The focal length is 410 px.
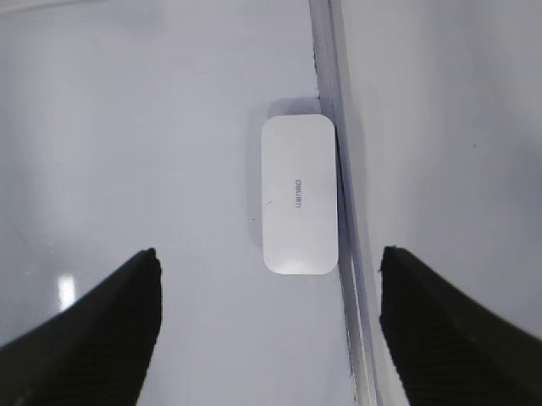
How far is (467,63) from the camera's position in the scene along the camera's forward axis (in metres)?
0.359

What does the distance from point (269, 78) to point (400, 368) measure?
0.307m

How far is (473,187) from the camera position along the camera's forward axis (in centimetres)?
35.5

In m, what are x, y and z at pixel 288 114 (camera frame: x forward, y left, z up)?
(0.372, -0.014, 0.065)

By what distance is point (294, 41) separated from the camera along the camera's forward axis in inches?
14.68

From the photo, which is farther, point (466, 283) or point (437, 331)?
point (466, 283)

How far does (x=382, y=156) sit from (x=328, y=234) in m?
0.084

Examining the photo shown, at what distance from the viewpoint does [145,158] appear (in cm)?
38.5

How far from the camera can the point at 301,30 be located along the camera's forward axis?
1.222ft

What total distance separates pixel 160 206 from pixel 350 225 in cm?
17.2

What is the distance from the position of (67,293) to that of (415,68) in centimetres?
37.3

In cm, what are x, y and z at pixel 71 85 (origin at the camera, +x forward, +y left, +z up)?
(39.5, 19.0, 9.6)

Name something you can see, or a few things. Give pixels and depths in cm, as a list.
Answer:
- eraser [298, 194]: 35.2 cm

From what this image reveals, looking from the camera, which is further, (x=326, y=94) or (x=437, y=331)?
(x=326, y=94)

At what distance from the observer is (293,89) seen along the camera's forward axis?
372 millimetres

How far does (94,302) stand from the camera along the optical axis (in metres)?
0.089

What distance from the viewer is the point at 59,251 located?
389 mm
